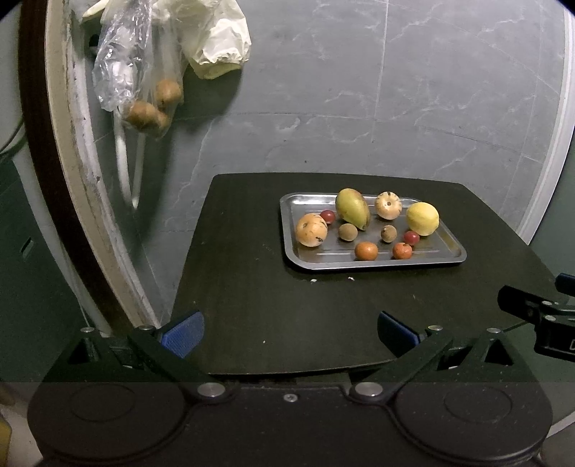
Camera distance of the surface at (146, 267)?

Approximately 67.5 centimetres.

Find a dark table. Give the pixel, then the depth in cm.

(273, 305), 28.9 centimetres

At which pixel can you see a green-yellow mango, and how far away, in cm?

(352, 208), 39.7 centimetres

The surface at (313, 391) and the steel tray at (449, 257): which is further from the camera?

the steel tray at (449, 257)

